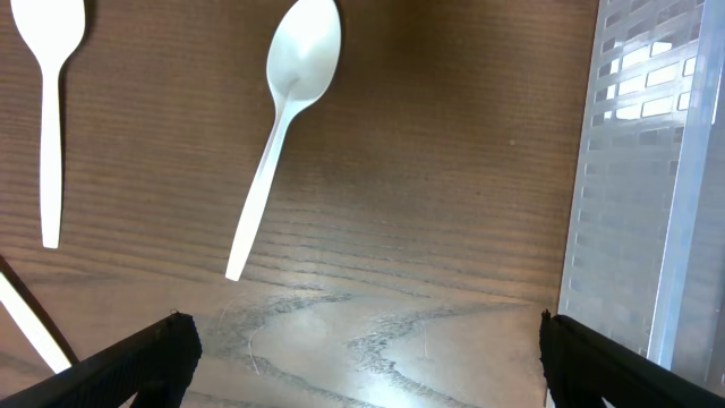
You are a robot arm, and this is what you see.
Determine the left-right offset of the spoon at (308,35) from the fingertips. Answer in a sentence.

Compared with the fingertips, the spoon at (308,35) sits off to the side by 0.031 m to the left.

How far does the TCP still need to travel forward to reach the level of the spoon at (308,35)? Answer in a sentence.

Measured along the approach axis, the fingertips are short of the spoon at (308,35) by 0.153 m.

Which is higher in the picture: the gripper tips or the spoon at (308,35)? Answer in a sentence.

The spoon at (308,35) is higher in the picture.

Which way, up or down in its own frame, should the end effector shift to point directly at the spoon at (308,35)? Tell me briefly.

It's up.

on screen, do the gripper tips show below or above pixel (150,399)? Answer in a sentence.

In the photo, the gripper tips are above pixel (150,399).

